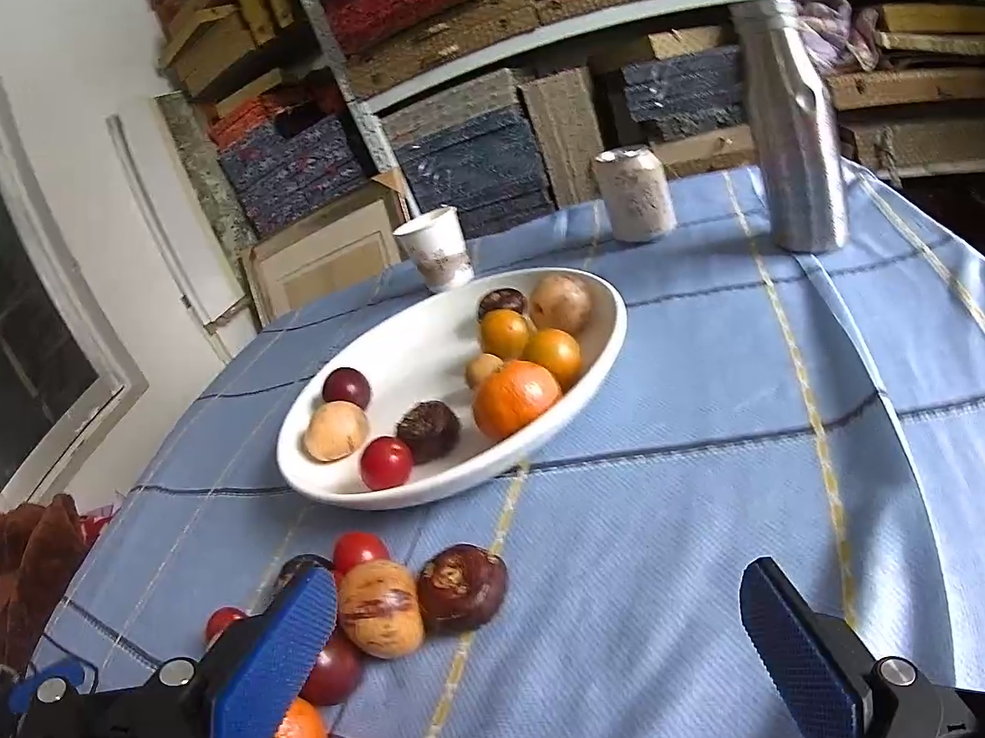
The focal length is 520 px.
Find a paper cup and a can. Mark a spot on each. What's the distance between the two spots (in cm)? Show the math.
Paper cup: pixel (436, 257), depth: about 53.4 cm
Can: pixel (634, 195), depth: about 44.6 cm
Difference in the image plane: about 20.4 cm
Depth difference = 53.4 - 44.6 = 8.8 cm
Distance = sqrt(difference in the image plane^2 + depth difference^2) = sqrt(20.4^2 + 8.8^2) = 22.2 cm
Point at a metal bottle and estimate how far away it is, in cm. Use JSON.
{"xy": [795, 128], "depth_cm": 30.5}
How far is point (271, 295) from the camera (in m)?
1.48
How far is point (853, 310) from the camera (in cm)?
28.7
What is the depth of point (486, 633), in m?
0.21
